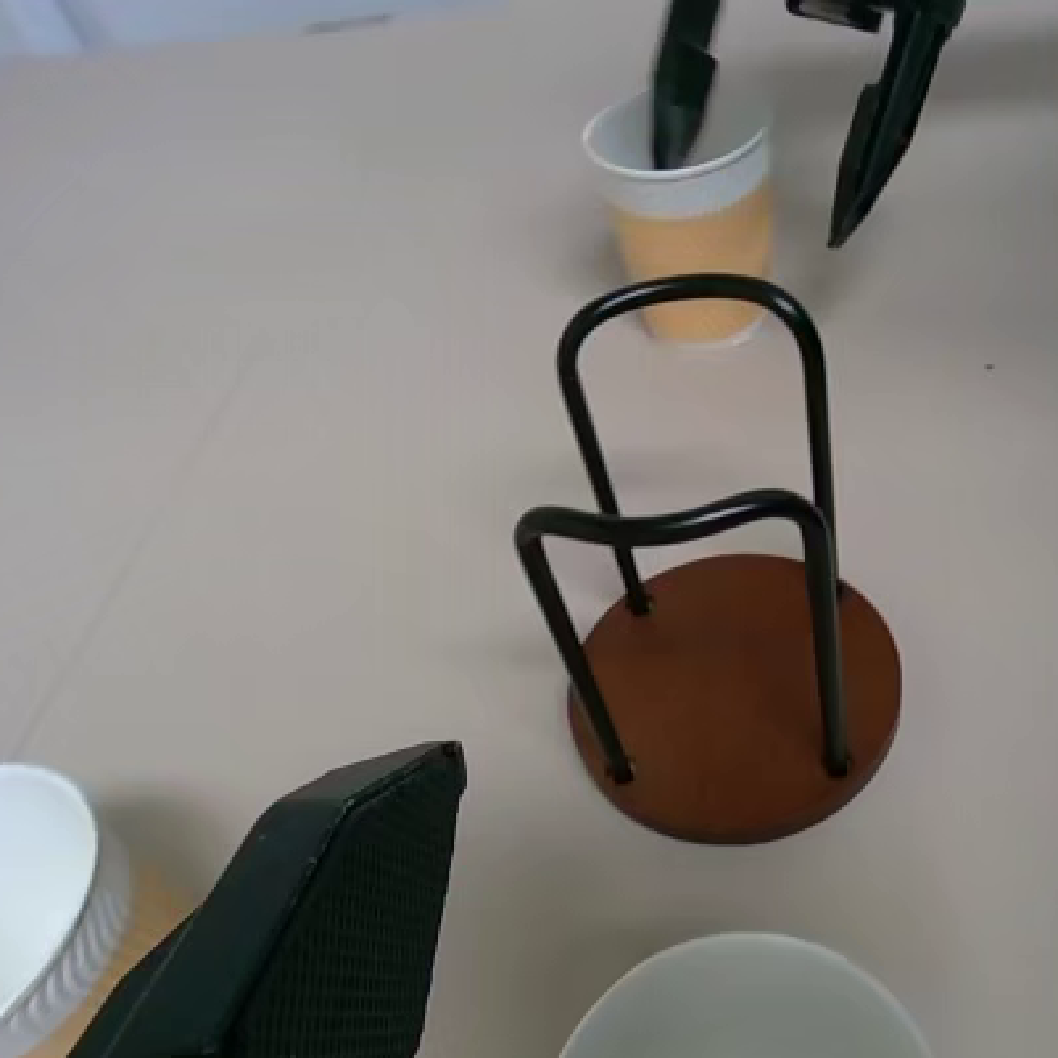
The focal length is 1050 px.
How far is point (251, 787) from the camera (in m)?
0.32
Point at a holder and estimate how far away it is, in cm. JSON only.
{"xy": [721, 750], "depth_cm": 29.9}
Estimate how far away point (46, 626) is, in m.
0.38
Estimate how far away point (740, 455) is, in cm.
37.2
